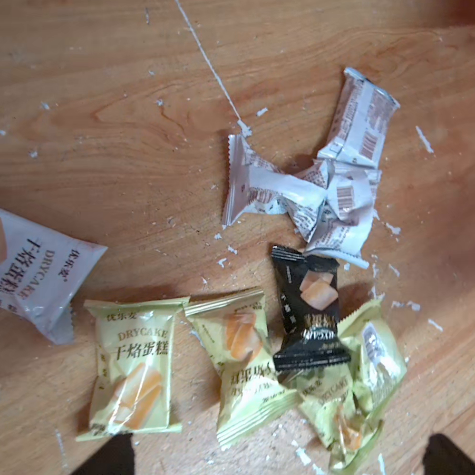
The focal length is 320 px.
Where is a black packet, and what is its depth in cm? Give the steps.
Position in the image: (310, 299)
Edge pixels: (299, 252), (312, 367)
Size in pixels = √((312 - 299)² + (367 - 252)²) = 116 px
Physical size ≈ 7.6 cm
Depth = focal length · physical size / size in pixels = 320 · 7.6 / 116 = 21.0 cm
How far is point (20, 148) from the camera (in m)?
0.178
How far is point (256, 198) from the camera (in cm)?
19.6
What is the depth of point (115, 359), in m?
0.170
